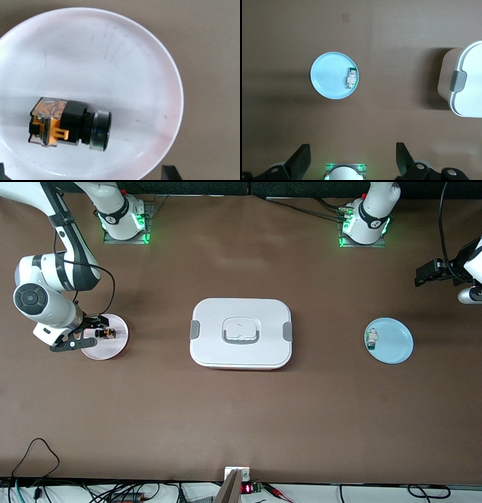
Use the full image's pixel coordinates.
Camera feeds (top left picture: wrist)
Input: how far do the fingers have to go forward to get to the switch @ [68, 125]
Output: Approximately 56 mm
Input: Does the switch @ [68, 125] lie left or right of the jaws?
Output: Left
